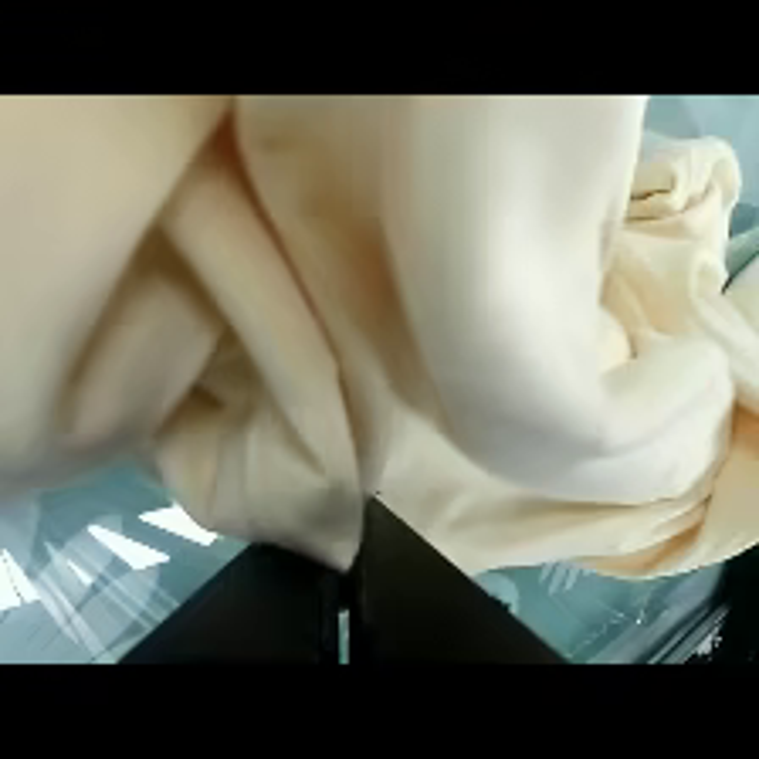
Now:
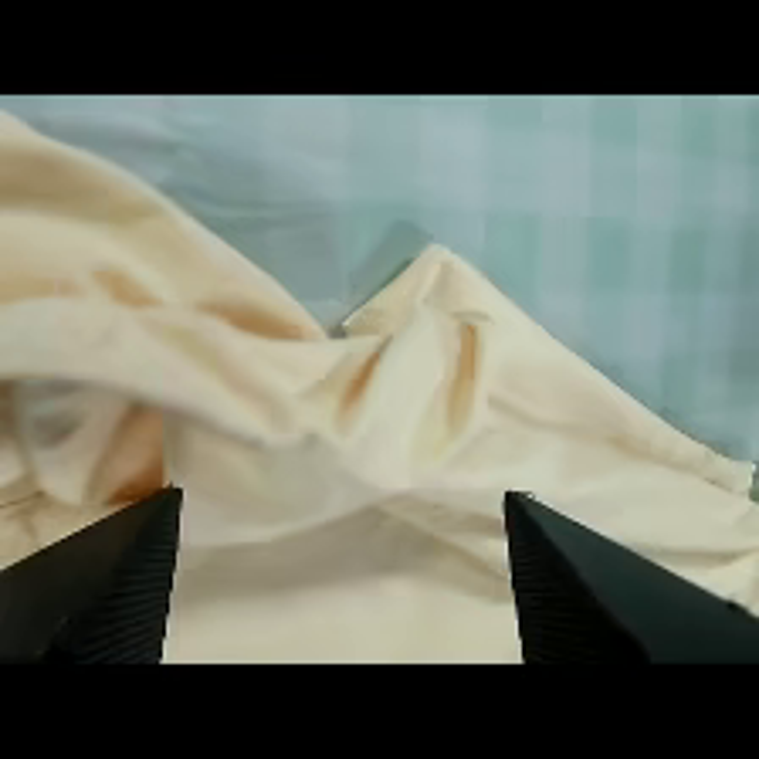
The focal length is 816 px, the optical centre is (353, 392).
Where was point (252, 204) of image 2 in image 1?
out of view
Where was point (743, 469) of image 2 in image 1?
out of view
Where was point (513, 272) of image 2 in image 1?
out of view
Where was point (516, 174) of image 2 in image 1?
out of view
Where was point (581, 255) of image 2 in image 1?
out of view
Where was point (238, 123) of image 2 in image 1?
out of view
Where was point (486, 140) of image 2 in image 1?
out of view
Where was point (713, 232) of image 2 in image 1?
out of view
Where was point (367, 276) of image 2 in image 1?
out of view
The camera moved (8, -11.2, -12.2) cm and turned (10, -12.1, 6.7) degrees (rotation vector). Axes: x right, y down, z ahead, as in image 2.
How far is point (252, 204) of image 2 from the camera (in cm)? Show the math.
Same point in image 1: out of view, so can't triangulate
Depth ≈ 29.7 cm
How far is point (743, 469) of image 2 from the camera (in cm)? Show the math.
Same point in image 1: out of view, so can't triangulate
Depth ≈ 55.6 cm
